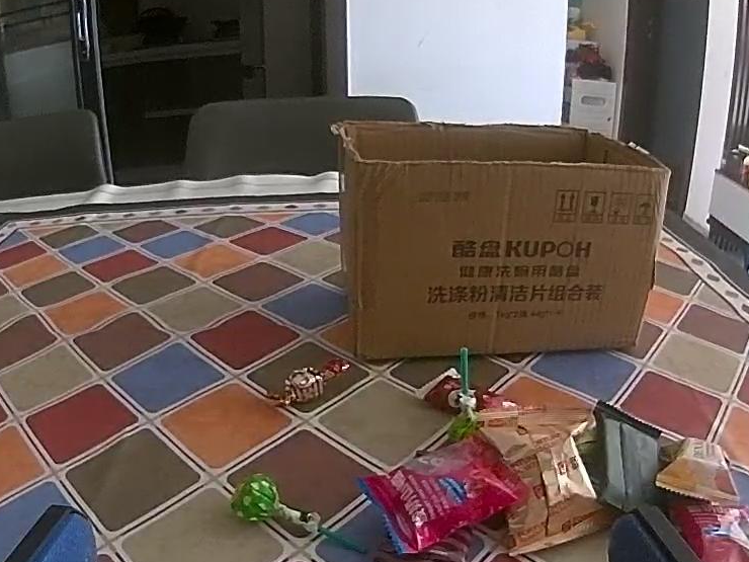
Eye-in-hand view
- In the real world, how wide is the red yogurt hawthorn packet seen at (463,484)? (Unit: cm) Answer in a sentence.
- That'd be about 4.4 cm.
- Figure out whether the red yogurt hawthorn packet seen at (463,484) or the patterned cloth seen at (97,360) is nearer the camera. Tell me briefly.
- The red yogurt hawthorn packet.
